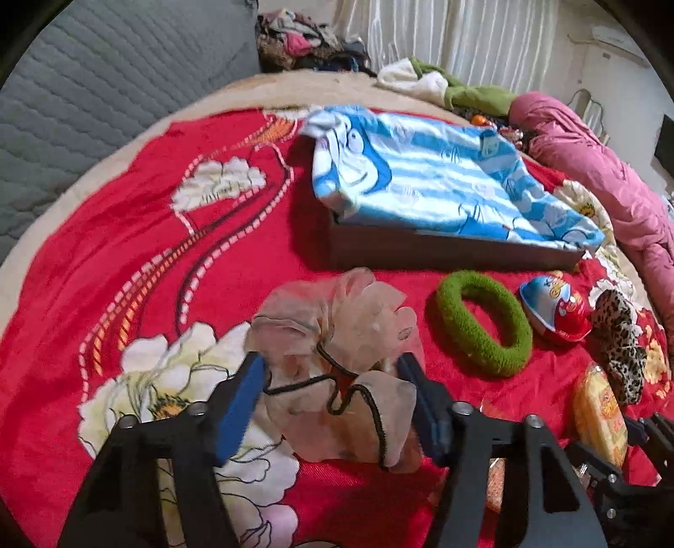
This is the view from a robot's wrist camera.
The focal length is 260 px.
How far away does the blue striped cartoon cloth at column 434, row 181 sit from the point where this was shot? approx. 27.4 cm
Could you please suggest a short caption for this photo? Gripper reaching for a sheer scrunchie
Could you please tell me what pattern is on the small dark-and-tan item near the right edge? Leopard print
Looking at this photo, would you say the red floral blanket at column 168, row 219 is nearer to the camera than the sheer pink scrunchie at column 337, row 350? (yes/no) no
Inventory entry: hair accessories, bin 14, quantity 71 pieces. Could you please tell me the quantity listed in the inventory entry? 71 pieces
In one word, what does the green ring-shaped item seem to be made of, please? Fabric
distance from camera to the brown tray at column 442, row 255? approx. 17.9 cm
